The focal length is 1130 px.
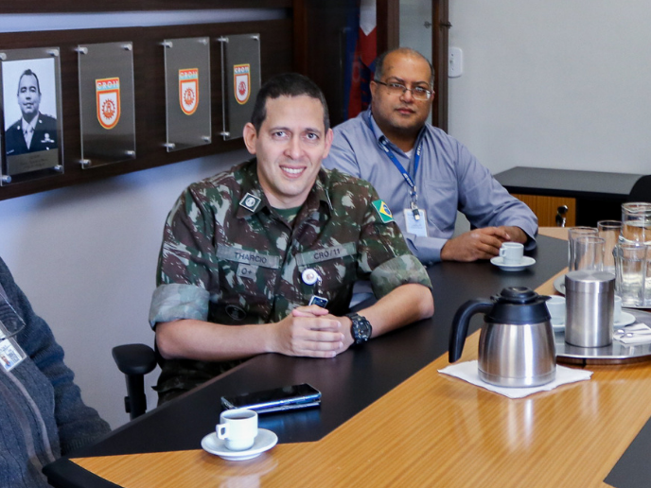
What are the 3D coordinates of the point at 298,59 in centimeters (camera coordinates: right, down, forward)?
(-10, -68, 418)

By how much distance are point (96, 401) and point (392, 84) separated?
4.30 feet

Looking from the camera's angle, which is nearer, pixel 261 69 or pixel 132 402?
pixel 132 402

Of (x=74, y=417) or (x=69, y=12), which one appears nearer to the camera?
(x=74, y=417)

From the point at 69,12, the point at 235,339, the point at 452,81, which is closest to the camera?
the point at 235,339

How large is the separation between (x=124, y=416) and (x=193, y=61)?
3.73 ft

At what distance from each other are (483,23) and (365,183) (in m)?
2.22

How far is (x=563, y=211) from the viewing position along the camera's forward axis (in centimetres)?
424

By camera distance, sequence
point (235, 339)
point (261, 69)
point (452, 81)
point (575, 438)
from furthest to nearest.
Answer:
point (452, 81) → point (261, 69) → point (235, 339) → point (575, 438)

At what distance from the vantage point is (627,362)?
208 centimetres

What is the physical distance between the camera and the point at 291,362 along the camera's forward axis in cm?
215

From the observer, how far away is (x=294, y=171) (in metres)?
2.46

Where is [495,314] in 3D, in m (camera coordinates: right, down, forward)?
(0.29, 0.12, 1.92)

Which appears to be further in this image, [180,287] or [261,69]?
[261,69]

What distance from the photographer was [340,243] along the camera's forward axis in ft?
8.41

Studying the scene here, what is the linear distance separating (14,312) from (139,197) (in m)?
1.51

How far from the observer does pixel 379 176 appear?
352 centimetres

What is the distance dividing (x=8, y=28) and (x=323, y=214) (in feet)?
3.61

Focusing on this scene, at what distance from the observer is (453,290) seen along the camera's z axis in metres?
2.65

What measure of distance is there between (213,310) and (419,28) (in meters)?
2.39

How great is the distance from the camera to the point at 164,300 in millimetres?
2362

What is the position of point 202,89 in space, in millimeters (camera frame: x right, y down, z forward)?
(-391, -503, 3750)

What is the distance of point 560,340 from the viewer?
7.20ft
